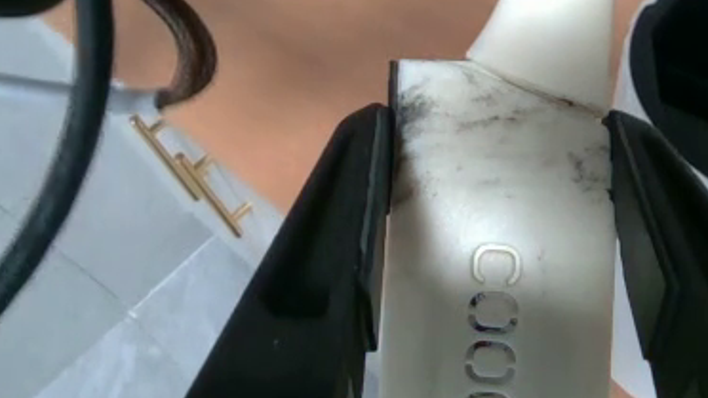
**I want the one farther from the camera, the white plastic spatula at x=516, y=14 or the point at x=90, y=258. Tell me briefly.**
The point at x=90, y=258, by depth.

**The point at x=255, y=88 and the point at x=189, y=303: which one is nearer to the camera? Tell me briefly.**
The point at x=255, y=88 is nearer the lens.

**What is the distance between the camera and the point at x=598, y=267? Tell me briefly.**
About 11.6 cm from the camera.

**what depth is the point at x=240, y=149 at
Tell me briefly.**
Maybe 54.2 cm.

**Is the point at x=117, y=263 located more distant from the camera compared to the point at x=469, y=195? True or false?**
true

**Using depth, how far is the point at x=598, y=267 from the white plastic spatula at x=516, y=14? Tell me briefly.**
Roughly 5.4 cm in a straight line.

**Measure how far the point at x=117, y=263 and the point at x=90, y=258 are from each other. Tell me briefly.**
Around 6.2 cm, point to point.

